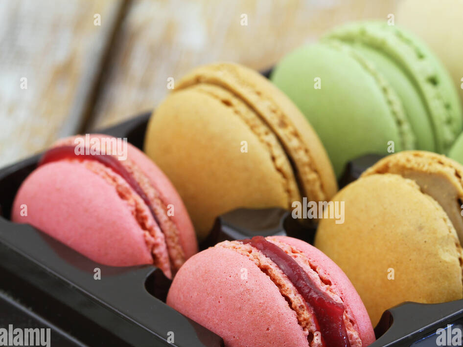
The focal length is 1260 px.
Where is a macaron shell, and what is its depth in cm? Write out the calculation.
Position in the image: (277, 121)
Opposite edges: (216, 64), (337, 188)
Span in the image = √((337 - 216)² + (188 - 64)²) = 173 px
Physical span ≈ 3.9 cm
Depth = focal length · physical span / span in the image = 1260 · 3.9 / 173 = 28.4 cm
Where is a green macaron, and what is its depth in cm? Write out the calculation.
Position in the image: (373, 92)
Opposite edges: (277, 65), (462, 117)
Span in the image = √((462 - 277)² + (117 - 65)²) = 192 px
Physical span ≈ 4.6 cm
Depth = focal length · physical span / span in the image = 1260 · 4.6 / 192 = 30.2 cm
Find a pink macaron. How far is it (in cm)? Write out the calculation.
Position in the image: (273, 301)
Opposite edges: (177, 274), (372, 328)
Span in the image = √((372 - 177)² + (328 - 274)²) = 202 px
Physical span ≈ 3.7 cm
Depth = focal length · physical span / span in the image = 1260 · 3.7 / 202 = 23.1 cm
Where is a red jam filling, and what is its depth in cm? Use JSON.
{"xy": [311, 297], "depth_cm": 23.1}
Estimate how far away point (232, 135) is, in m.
0.278
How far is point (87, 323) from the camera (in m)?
0.241
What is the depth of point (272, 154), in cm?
28.0
